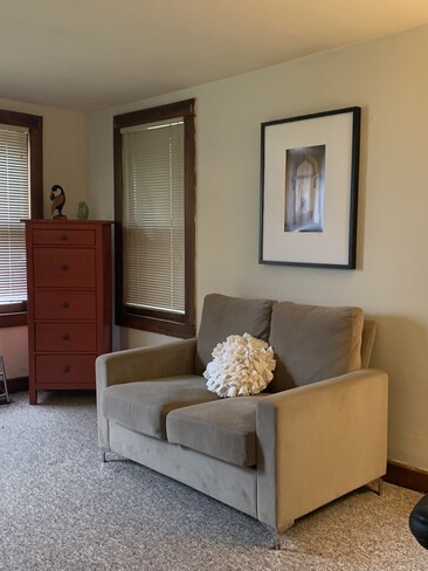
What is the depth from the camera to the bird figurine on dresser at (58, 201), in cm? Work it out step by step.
Edge pixels: (57, 184), (57, 218)
True span parallel to the image plane: about 26.7 cm
Span in pixels = 218 - 184 = 34 px
Focal length: about 560 px
Distance = focal length * true span / span in pixels = 560 * 26.7 / 34 = 439.8 cm
